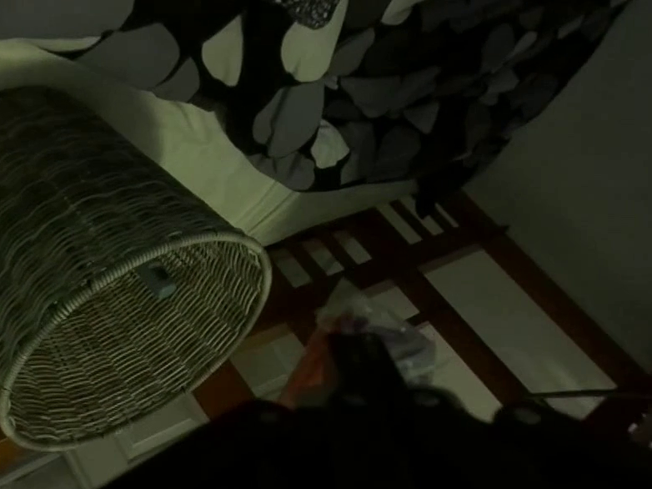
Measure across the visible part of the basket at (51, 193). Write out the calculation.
True size ~ 33.6 cm
Edges: (55, 88), (156, 410)
Apparent size = sqrt((156 - 55)**2 + (410 - 88)**2) = 337 px
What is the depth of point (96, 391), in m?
0.645
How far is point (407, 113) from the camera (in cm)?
98.6
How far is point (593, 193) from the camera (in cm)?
139.7
